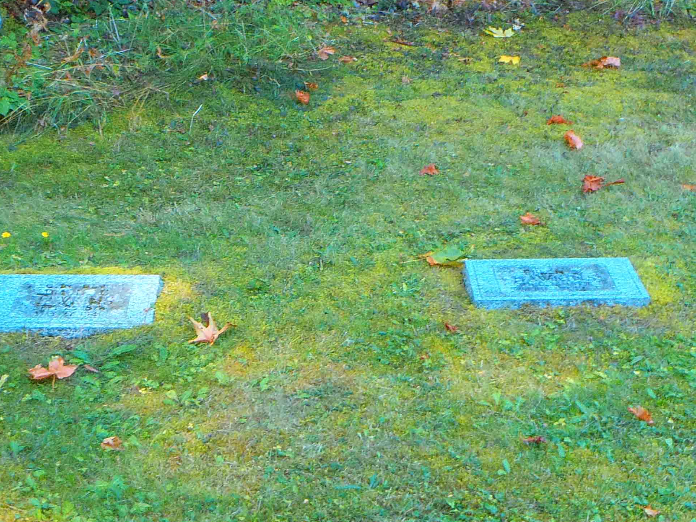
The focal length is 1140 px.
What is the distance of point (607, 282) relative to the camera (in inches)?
156

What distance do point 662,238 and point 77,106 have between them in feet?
9.65

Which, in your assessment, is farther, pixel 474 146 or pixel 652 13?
pixel 652 13

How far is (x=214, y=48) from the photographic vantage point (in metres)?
6.48

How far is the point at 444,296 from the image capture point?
3.94 metres

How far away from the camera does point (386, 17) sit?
7679mm

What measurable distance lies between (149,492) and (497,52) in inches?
189

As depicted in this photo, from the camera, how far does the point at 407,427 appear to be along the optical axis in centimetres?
314

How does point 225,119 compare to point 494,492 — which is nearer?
point 494,492

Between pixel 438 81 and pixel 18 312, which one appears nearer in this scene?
pixel 18 312

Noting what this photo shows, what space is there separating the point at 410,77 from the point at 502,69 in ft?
1.91

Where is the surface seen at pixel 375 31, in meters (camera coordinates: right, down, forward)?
(0.17, -1.46, 7.35)

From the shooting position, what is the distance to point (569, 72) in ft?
21.9

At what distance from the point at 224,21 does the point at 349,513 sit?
4608 mm

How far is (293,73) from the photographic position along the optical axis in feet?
21.1

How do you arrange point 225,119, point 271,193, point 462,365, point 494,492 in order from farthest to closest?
point 225,119
point 271,193
point 462,365
point 494,492

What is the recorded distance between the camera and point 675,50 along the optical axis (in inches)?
278

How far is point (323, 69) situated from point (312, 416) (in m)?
3.72

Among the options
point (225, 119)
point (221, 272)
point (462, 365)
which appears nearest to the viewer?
point (462, 365)

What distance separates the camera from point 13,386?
10.9 feet

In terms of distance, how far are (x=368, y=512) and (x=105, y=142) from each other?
318 centimetres

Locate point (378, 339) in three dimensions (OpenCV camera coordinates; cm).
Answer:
(10, 25, 364)

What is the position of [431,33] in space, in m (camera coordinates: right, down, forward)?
(0.53, -1.45, 7.36)
